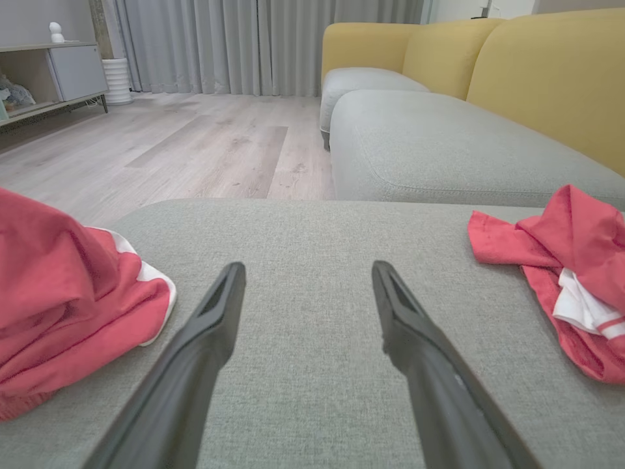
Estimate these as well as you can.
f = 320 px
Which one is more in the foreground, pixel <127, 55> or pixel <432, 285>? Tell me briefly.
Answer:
Pixel <432, 285> is the nearer one.
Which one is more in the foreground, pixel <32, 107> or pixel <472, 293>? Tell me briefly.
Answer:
Pixel <472, 293> is the nearer one.
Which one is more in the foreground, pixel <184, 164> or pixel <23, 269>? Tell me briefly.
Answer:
Pixel <23, 269> is the nearer one.
